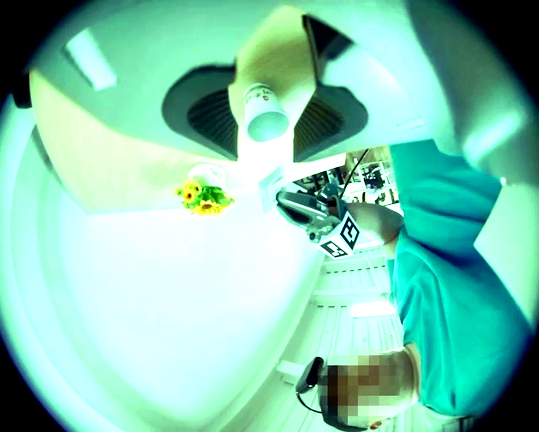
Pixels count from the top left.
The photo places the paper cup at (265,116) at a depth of 0.19 m.
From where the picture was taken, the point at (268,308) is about 1.26 m away.
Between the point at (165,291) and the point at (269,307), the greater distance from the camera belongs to the point at (269,307).
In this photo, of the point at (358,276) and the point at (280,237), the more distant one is the point at (358,276).
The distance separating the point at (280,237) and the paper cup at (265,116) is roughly 1.79 m.
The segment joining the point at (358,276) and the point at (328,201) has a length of 3.83 m.
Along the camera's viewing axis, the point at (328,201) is 0.25 m out.
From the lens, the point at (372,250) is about 4.04 m away.
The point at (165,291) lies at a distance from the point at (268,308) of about 1.10 m.
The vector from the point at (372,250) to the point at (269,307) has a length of 4.88 m.
